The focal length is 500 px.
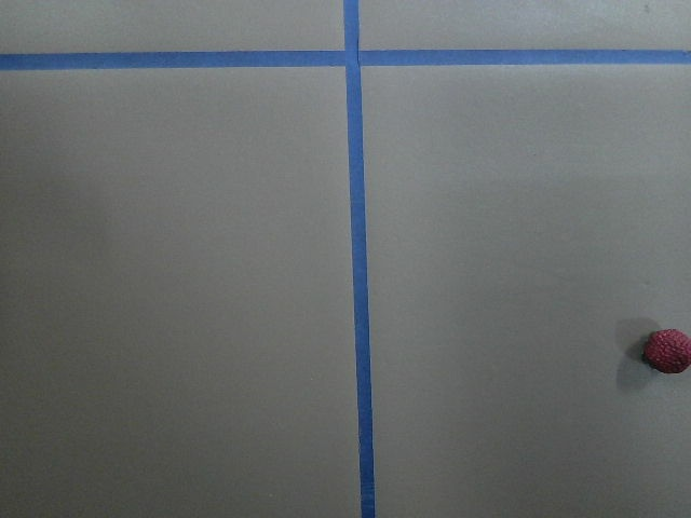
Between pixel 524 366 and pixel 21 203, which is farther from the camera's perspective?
pixel 524 366

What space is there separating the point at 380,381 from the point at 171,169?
198mm

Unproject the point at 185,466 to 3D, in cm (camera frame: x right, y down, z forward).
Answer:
(-10.9, 13.9, 33.9)

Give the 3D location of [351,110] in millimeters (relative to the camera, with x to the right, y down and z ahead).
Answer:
(3, -99, 330)

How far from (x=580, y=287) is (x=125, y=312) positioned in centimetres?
31.0

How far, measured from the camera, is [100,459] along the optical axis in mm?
334

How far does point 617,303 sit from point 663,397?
0.264ft

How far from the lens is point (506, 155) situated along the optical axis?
1.121 feet

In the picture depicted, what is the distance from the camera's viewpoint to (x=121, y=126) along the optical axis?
319 millimetres

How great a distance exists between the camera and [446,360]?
0.349 m

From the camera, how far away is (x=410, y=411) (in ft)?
1.148

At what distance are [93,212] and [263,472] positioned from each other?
0.678 feet

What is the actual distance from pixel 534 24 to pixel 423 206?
0.143 metres

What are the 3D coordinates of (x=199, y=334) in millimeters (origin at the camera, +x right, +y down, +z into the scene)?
(-97, 48, 333)

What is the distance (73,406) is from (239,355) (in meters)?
0.112

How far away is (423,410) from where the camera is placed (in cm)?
35.1

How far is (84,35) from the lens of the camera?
1.024ft

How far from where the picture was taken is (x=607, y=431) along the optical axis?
36.4 cm

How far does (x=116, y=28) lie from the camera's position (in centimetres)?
31.4

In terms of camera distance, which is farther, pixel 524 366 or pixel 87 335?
pixel 524 366
